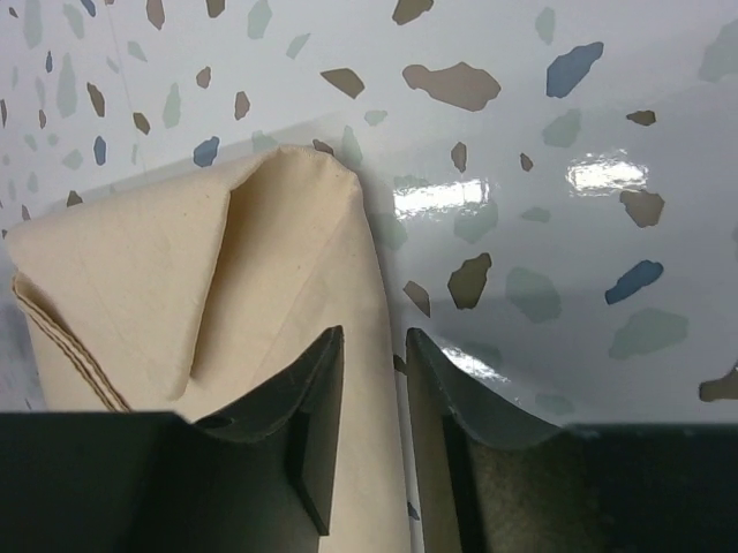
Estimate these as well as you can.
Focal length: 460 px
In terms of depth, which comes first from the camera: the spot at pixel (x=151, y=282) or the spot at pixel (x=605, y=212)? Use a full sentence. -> In the comparison between the spot at pixel (x=151, y=282) and the spot at pixel (x=605, y=212), the closer to the camera is the spot at pixel (x=605, y=212).
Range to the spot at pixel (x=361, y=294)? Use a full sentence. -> The scene depth at the spot at pixel (x=361, y=294) is 6.2 inches.
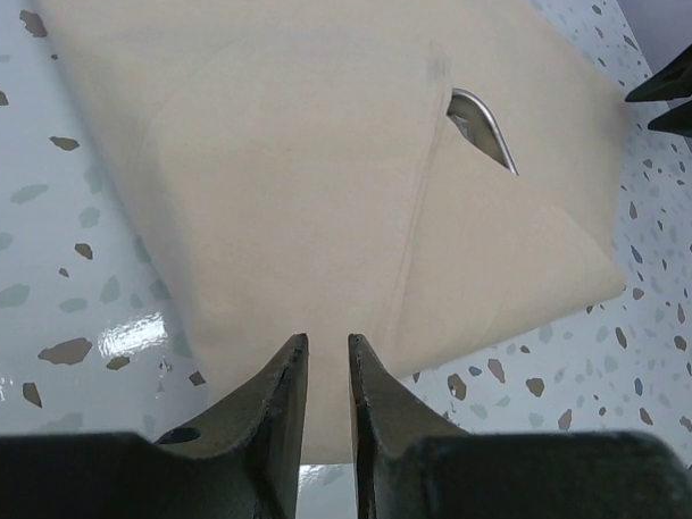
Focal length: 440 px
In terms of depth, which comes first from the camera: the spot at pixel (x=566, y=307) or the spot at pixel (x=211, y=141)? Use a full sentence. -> In the comparison between the spot at pixel (x=566, y=307) and the spot at pixel (x=211, y=141), the closer to the camera is the spot at pixel (x=211, y=141).
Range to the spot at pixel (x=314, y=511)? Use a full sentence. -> The scene depth at the spot at pixel (x=314, y=511) is 9.3 inches.
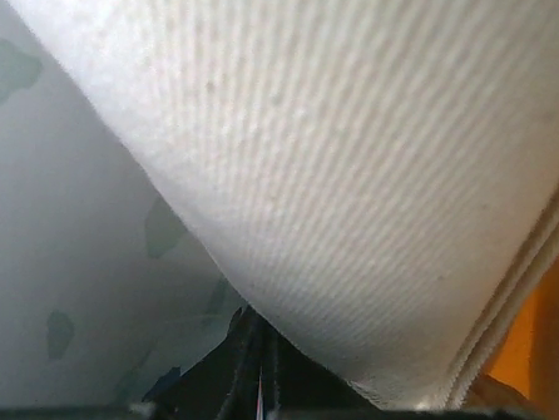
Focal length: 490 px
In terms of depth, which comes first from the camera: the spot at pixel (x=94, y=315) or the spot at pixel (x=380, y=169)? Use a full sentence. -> In the comparison between the spot at pixel (x=94, y=315) and the spot at pixel (x=380, y=169), the closer to the camera is the spot at pixel (x=380, y=169).
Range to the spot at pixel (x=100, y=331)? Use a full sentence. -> The scene depth at the spot at pixel (x=100, y=331) is 3.1 inches.
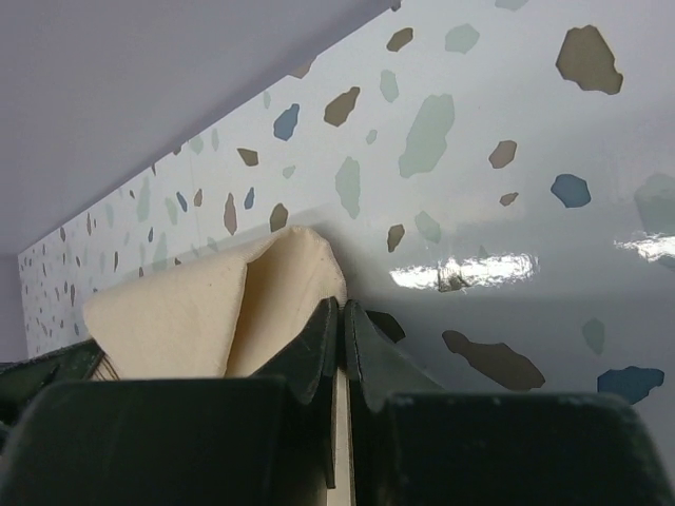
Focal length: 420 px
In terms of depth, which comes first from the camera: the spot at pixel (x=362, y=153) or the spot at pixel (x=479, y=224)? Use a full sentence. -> In the comparison between the spot at pixel (x=362, y=153) and the spot at pixel (x=479, y=224), the closer to the camera is the spot at pixel (x=479, y=224).
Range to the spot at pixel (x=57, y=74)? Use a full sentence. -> The scene depth at the spot at pixel (x=57, y=74) is 6.5 inches.
